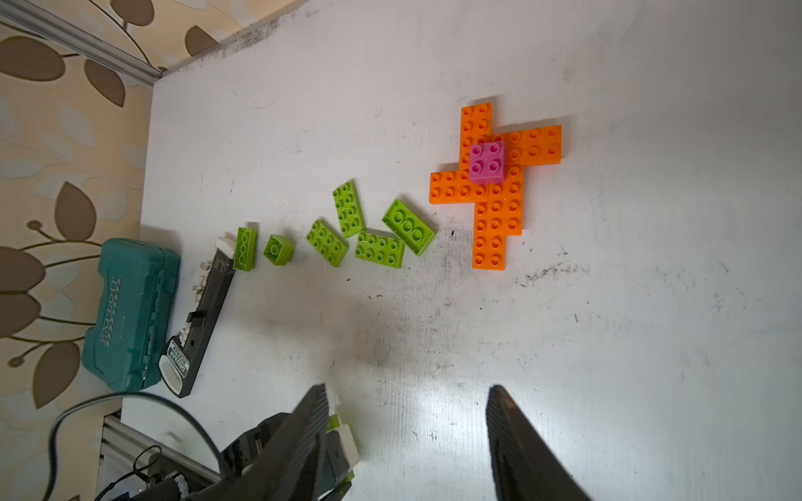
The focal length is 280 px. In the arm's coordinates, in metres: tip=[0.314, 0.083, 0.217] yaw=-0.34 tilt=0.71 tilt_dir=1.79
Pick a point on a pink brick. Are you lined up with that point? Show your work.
Pink brick: pixel (486, 171)
Spot straight below the gripper: (495, 325)
Offset right in the image: about 0.001 m
Offset up in the image: about 0.136 m
Image right, in the arm's axes = (cos(yaw), sin(yaw)) = (cos(-0.34), sin(-0.34)) = (0.943, -0.333)
Image up, in the arm's axes = (-sin(yaw), cos(yaw)) = (0.333, 0.943)
Move = offset right * image right + offset up * image up = 0.001 * (0.943, -0.333) + 0.136 * (0.333, 0.943) = (0.046, 0.128) m
Target = tip + move = (0.314, 0.083) + (0.046, 0.128) = (0.360, 0.211) m
Distance to move = sqrt(0.046^2 + 0.128^2) = 0.136 m
Lined up (within 0.02 m)? 0.136 >= 0.02, so no
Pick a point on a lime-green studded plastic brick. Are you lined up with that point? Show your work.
Lime-green studded plastic brick: pixel (332, 247)
Spot straight below the gripper: (495, 325)
Offset right in the image: about -0.203 m
Offset up in the image: about 0.081 m
Image right, in the arm's axes = (cos(yaw), sin(yaw)) = (cos(-0.34), sin(-0.34)) = (0.943, -0.333)
Image up, in the arm's axes = (-sin(yaw), cos(yaw)) = (0.333, 0.943)
Move = offset right * image right + offset up * image up = -0.203 * (0.943, -0.333) + 0.081 * (0.333, 0.943) = (-0.164, 0.144) m
Target = tip + move = (0.314, 0.083) + (-0.164, 0.144) = (0.150, 0.227) m
Distance to move = sqrt((-0.164)^2 + 0.144^2) = 0.218 m
Lined up (within 0.02 m)? 0.218 >= 0.02, so no
